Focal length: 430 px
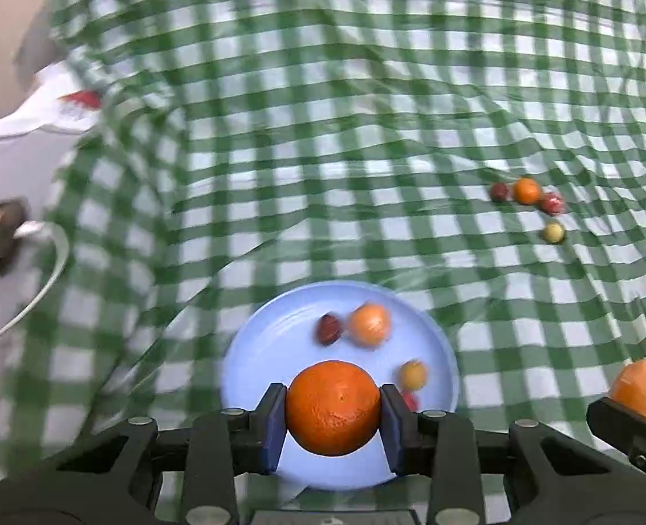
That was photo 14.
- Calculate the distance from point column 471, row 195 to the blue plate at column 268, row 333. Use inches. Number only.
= 12.8
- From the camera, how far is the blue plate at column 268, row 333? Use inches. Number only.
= 15.4
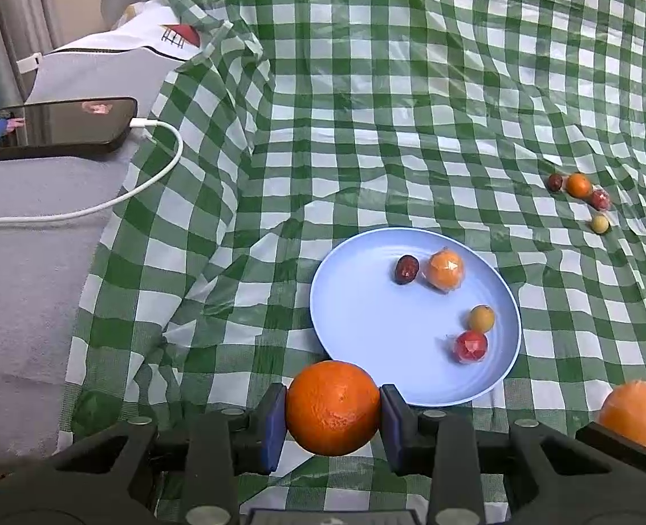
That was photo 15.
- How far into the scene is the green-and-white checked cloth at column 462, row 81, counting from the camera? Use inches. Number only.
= 23.8
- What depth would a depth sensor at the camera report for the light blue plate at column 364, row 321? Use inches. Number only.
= 15.0
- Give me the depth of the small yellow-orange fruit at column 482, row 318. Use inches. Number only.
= 14.6
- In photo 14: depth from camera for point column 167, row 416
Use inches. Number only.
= 13.3
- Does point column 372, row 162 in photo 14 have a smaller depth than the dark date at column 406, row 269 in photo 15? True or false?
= False
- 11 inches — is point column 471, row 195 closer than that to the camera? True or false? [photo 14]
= False
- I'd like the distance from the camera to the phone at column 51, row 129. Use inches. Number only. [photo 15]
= 11.5
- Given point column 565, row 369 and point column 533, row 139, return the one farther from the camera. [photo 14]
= point column 533, row 139
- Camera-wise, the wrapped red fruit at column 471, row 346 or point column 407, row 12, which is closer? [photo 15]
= wrapped red fruit at column 471, row 346
